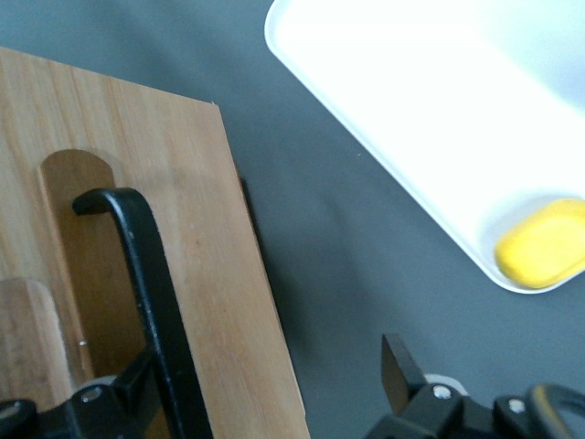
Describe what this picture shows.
A wooden board or box with a black handle sits at the left, a white tray holding a yellow object is at the upper right, and black gripper parts show along the bottom edge.
Depth estimate for the spot at pixel (80, 419), please. Use centimeters. Number only.
8.7
Checking: how far is the handle @ (151, 274) from my camera right now in centimeters? Number only.
12.2
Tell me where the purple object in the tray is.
The object in the tray is yellow, not purple; it's in the tray's lower right part.
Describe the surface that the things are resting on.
They are on a plain, dark blue-grey surface.
How far away from the viewer does the spot at pixel (218, 322) sit in centimeters? Number only.
19.1
